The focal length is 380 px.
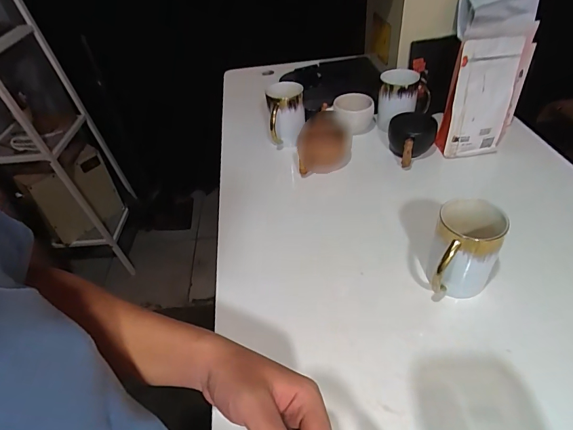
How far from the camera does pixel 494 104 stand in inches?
24.97

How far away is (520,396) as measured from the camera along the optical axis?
1.236 feet

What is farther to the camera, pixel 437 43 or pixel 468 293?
pixel 437 43

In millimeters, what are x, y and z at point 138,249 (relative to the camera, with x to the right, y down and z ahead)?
(-778, 183, 2006)

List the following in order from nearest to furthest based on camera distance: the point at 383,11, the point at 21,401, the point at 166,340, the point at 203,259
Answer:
the point at 21,401 < the point at 166,340 < the point at 383,11 < the point at 203,259

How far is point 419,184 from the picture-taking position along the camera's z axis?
0.649 meters

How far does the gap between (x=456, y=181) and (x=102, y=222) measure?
1441 mm

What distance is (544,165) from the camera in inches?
25.32

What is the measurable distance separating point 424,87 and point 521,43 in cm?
19.8

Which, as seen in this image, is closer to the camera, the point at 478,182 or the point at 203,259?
the point at 478,182

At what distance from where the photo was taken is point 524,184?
649mm

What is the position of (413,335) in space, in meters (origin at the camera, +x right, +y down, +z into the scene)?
(0.149, 0.140, 0.445)

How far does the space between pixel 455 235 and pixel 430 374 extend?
5.95 inches

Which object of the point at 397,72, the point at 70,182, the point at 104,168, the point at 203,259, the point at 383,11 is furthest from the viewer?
the point at 203,259

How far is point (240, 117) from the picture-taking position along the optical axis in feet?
2.945

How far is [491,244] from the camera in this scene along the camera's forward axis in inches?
16.03

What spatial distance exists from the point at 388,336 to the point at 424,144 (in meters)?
0.364

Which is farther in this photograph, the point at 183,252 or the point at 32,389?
the point at 183,252

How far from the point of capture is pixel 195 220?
2.063 metres

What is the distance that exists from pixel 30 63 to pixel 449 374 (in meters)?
1.692

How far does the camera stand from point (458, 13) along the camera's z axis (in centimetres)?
68.1

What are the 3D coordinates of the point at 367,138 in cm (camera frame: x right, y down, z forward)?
(16.1, -15.3, 75.8)

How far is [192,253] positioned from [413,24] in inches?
59.94
